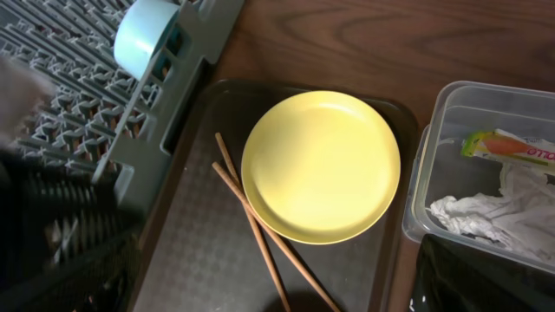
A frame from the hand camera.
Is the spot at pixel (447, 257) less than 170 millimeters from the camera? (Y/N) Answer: Y
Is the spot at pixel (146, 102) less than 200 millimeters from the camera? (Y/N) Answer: N
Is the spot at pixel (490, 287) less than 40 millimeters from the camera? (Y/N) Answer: N
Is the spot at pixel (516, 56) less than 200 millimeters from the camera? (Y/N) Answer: N
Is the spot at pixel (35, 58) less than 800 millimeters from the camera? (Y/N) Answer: Y
